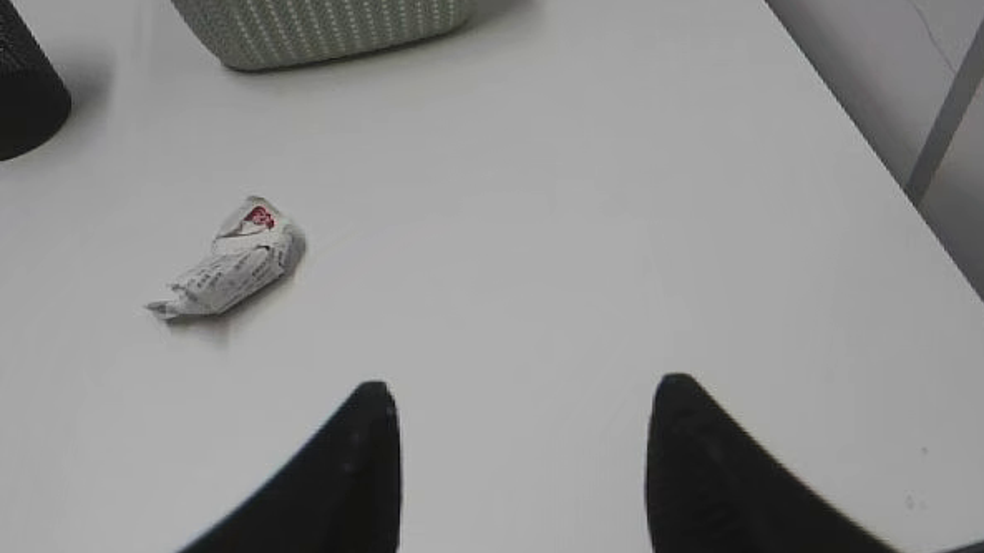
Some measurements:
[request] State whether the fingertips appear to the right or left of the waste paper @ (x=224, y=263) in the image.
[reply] right
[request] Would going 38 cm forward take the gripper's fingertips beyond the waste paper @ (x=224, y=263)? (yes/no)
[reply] yes
